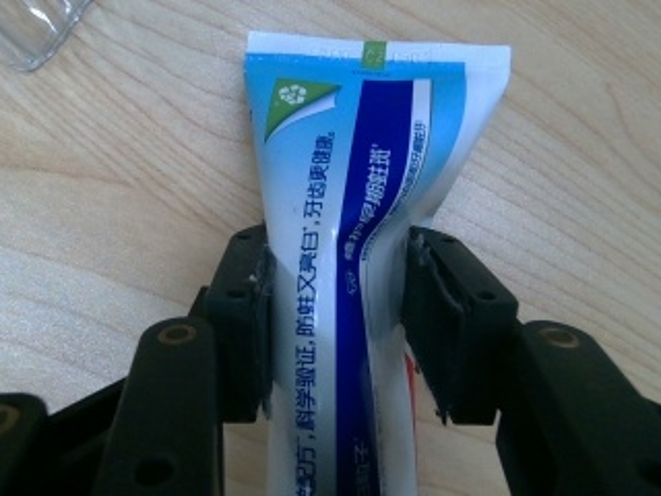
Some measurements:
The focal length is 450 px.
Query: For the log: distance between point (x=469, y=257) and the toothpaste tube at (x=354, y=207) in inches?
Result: 0.9
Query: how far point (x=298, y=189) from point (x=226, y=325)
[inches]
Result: 1.1
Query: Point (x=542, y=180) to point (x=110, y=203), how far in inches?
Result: 4.5
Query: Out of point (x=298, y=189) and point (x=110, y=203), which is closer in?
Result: point (x=298, y=189)
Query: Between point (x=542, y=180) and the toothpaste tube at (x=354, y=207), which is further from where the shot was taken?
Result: point (x=542, y=180)
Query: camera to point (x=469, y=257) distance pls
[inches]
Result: 3.4
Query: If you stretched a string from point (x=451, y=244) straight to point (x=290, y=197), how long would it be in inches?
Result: 1.3
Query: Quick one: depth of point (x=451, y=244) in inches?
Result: 3.5
